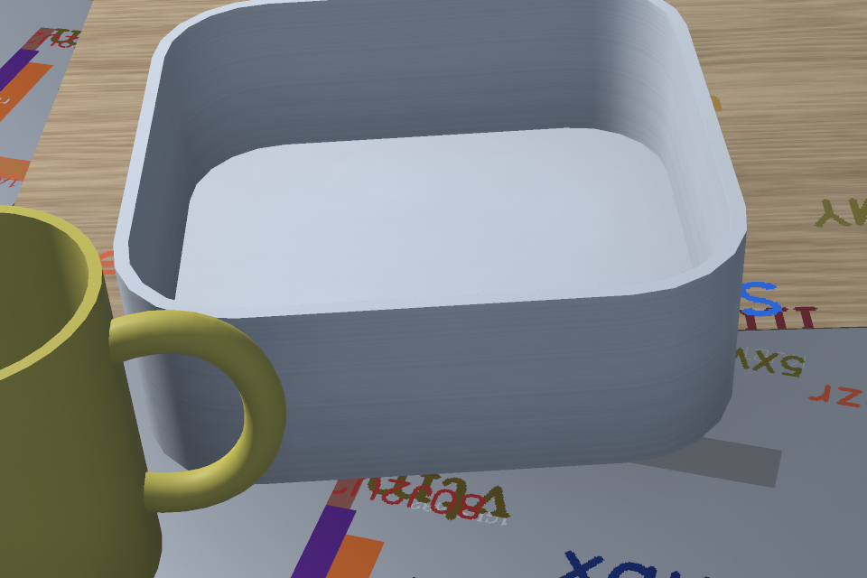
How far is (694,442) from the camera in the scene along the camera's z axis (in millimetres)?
427

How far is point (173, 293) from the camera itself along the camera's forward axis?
48.0 cm

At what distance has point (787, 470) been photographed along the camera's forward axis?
16.44 inches

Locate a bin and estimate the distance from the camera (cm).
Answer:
(433,204), 51.4 cm

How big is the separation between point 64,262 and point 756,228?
0.743 ft

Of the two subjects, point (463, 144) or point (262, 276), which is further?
point (463, 144)

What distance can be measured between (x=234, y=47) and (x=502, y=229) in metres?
0.107

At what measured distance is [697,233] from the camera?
468 millimetres

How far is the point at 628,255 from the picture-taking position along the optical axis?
0.488 m

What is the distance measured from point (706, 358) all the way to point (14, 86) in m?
0.306

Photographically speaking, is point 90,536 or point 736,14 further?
point 736,14

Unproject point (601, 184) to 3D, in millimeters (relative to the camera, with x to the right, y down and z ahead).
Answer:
(55, -34, 518)

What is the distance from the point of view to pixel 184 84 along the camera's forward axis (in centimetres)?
50.9

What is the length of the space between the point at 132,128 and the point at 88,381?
231 millimetres

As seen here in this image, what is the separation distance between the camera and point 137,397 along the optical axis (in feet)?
1.485

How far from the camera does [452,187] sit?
521 mm

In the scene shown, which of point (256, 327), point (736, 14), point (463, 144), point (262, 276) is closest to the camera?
point (256, 327)

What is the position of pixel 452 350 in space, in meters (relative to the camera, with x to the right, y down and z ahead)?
(0.005, 0.015, 0.396)
